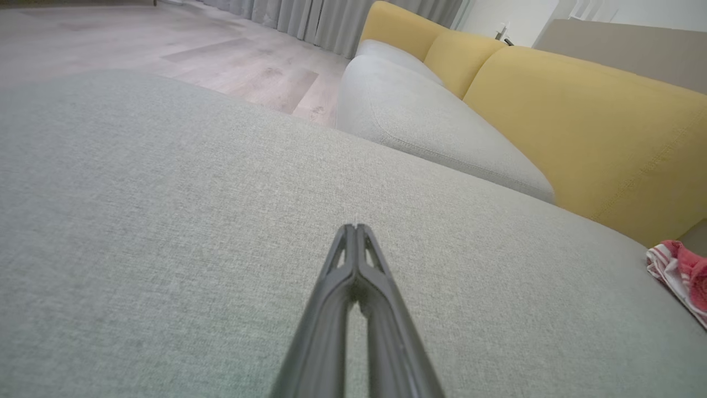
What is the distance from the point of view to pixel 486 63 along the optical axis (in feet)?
4.614

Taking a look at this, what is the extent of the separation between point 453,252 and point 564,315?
0.348ft

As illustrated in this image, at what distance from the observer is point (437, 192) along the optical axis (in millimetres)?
315

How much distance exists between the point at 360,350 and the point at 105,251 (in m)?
0.146

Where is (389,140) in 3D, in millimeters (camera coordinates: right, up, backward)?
(78, 153, -591)

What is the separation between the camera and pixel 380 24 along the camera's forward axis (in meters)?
2.433

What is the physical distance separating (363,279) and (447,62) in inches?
86.78

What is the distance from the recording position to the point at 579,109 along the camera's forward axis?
77.1cm

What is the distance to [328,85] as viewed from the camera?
6.514 feet

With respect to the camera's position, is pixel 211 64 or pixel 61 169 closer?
pixel 61 169

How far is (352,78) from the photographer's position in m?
1.083

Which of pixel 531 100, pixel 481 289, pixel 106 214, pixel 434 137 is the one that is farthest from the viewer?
pixel 531 100

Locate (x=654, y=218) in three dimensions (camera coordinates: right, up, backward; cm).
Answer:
(74.9, -2.1, -63.0)

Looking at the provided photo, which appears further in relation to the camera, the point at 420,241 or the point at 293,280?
the point at 420,241

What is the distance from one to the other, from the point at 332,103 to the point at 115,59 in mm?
1089

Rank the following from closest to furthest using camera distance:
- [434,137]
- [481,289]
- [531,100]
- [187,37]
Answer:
[481,289], [434,137], [531,100], [187,37]

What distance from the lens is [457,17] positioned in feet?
9.614

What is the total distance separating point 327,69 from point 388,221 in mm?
2534

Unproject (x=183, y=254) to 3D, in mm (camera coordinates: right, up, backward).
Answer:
(-96, -25, -151)

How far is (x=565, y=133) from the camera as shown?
2.603ft

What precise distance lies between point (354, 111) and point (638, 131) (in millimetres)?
702

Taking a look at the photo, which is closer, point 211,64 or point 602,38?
point 602,38

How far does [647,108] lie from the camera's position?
23.66 inches
